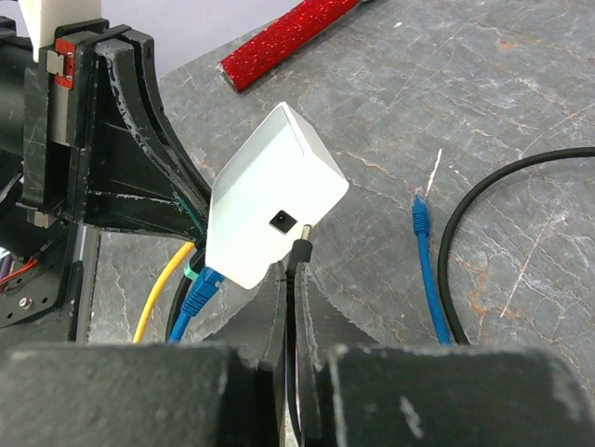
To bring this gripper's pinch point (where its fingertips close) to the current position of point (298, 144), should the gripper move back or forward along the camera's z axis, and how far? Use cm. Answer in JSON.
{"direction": "forward", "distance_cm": 3.0}

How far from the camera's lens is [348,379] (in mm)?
33

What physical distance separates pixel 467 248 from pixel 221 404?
0.264m

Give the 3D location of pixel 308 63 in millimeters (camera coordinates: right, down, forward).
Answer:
(12, -183, 462)

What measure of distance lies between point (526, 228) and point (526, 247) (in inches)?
0.56

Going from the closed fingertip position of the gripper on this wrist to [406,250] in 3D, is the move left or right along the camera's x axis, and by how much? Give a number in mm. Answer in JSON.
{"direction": "right", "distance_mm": 78}

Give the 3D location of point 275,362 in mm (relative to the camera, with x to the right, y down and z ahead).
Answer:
(-3, 21, 62)

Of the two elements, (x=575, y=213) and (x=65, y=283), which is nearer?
(x=575, y=213)

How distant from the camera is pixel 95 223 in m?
0.226

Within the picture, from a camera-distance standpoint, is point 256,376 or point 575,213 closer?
point 256,376

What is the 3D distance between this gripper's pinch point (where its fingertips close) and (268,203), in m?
0.035

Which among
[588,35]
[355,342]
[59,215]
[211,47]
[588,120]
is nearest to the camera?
[355,342]

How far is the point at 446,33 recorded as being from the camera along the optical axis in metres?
0.404

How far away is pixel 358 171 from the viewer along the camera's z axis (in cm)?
34.1

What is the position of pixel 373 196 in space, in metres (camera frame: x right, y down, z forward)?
(0.060, -0.022, 0.321)

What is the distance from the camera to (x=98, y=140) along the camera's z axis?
20.2cm

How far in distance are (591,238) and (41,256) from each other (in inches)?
18.68

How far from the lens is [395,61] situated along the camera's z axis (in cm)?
40.8

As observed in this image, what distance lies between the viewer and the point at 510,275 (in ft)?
0.815

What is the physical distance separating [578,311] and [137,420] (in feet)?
0.853

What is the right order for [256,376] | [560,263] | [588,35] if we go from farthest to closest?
1. [588,35]
2. [560,263]
3. [256,376]

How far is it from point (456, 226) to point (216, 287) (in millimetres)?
173

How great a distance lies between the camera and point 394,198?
313mm

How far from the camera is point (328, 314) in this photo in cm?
9.4

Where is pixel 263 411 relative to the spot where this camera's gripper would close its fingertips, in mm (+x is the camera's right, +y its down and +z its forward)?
(-3, 7, -97)

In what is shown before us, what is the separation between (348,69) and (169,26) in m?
0.320

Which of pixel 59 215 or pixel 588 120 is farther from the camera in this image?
pixel 588 120
